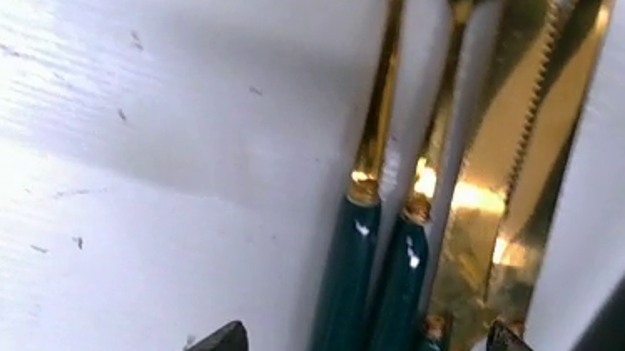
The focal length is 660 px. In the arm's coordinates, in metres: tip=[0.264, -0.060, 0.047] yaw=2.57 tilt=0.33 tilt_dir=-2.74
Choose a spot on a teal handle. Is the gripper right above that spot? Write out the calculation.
Teal handle: pixel (343, 295)
Spot straight below the gripper: (345, 256)
Gap right in the picture ≈ 0.000 m
Gap up in the picture ≈ -0.012 m
Picture right, in the arm's axes = (cos(yaw), sin(yaw)) = (cos(2.57), sin(2.57)) = (-0.841, 0.541)
Picture up, in the arm's axes = (-sin(yaw), cos(yaw)) = (-0.541, -0.841)
Move = gap right × picture right + gap up × picture up = 0.000 × (-0.841, 0.541) + (-0.012) × (-0.541, -0.841) = (0.006, 0.010) m
Goal = tip + move = (0.264, -0.060) + (0.006, 0.010) = (0.270, -0.050) m
Distance to move = √(0.006² + 0.010²) = 0.012 m
Lined up (within 0.02 m)? 0.012 < 0.02, so yes
